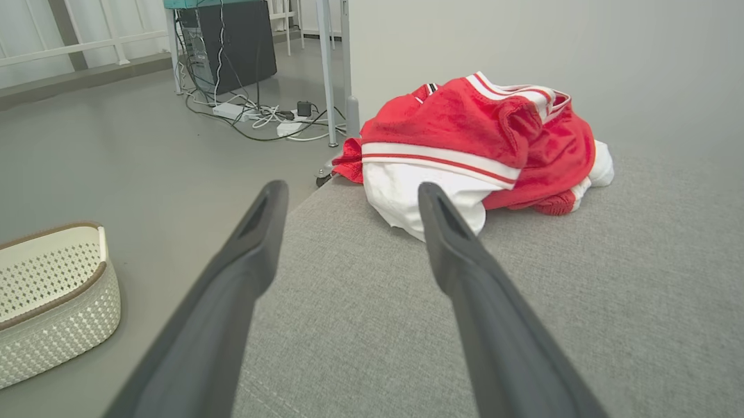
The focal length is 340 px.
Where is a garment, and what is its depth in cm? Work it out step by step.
Pixel: (479, 137)
Edge pixels: (454, 79), (484, 218)
Apparent size = sqrt((484 - 454)**2 + (218 - 79)**2) = 142 px
True size ~ 12.2 cm
Depth = focal length * true size / apparent size = 340 * 12.2 / 142 = 29.2 cm
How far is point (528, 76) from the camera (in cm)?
77.5
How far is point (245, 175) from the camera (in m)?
1.209
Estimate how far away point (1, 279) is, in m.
0.733
